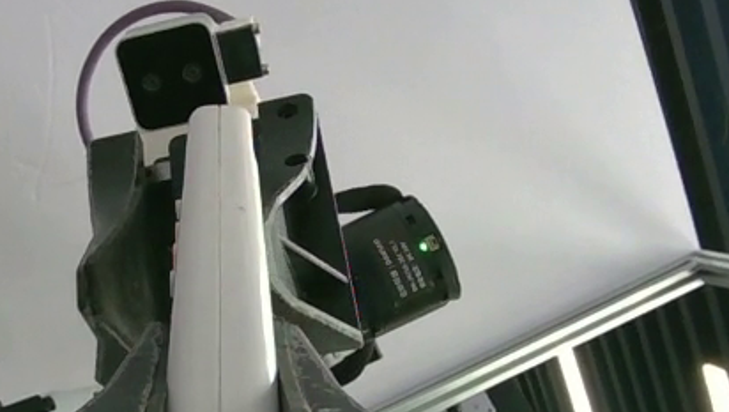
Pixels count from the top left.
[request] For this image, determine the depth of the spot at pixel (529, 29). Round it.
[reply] ~95 cm
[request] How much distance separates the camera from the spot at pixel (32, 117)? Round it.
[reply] ~77 cm
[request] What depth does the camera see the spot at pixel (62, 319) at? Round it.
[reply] ~80 cm
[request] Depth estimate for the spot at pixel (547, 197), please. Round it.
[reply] ~99 cm
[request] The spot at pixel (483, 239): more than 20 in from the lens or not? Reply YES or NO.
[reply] YES
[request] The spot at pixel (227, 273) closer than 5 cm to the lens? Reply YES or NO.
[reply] NO
